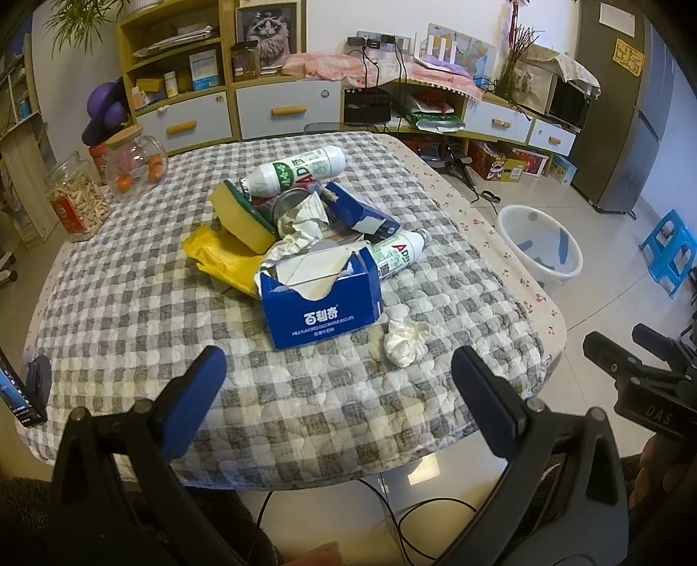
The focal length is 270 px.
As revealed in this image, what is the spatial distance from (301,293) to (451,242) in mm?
220

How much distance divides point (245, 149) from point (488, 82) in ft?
4.446

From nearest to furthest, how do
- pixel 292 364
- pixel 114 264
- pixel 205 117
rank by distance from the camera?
pixel 292 364, pixel 114 264, pixel 205 117

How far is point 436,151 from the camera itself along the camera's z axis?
1016 mm

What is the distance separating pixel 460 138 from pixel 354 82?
1.981ft

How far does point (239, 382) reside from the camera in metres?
0.203

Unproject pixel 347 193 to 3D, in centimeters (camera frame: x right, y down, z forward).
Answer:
(1.0, -8.3, 26.5)

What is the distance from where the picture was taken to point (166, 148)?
30.75 inches

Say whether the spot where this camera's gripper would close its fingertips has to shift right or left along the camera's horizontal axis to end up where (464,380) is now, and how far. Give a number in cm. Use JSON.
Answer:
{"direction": "right", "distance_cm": 5.1}

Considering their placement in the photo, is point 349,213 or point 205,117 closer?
point 349,213

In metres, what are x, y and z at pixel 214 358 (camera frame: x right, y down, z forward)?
(-0.049, 0.033, 0.095)

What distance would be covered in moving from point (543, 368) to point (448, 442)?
0.140 meters

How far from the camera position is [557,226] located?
39.1 centimetres

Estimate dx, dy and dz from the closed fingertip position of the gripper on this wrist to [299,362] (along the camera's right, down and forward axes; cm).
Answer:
(-3.3, 4.0, 8.9)

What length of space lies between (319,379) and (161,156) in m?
0.492

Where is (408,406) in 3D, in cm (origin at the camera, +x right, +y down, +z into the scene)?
(5.8, 10.7, 19.5)

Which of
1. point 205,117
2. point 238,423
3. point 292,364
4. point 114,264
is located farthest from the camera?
point 205,117

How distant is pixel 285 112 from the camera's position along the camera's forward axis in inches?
31.50

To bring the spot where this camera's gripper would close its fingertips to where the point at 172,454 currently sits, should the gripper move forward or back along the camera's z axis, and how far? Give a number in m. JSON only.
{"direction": "back", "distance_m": 0.074}

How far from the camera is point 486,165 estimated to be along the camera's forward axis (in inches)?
42.41

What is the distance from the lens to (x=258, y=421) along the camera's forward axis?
0.595ft

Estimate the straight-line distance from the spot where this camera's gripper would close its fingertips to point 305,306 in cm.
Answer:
9.0

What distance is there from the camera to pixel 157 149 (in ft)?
1.237

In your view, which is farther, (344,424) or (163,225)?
(163,225)

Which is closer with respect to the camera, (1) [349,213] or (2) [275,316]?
(2) [275,316]

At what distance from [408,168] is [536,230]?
0.297 m

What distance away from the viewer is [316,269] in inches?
8.80
